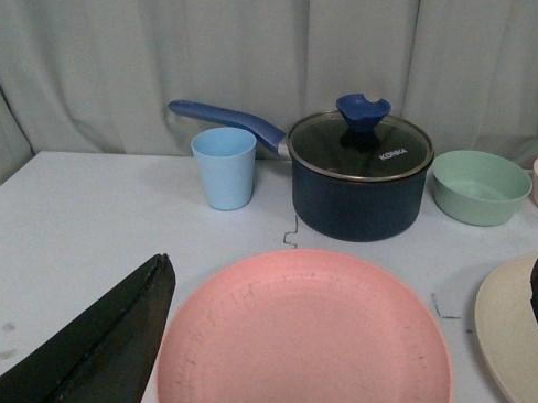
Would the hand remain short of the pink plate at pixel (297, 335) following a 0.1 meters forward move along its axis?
Yes.
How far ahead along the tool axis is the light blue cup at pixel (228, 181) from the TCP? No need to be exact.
36 centimeters.
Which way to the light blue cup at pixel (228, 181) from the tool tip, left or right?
Left.
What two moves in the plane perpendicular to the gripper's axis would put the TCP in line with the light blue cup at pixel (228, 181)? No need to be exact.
Left: 10 centimeters; down: 21 centimeters.
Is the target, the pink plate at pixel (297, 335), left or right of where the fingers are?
Left.
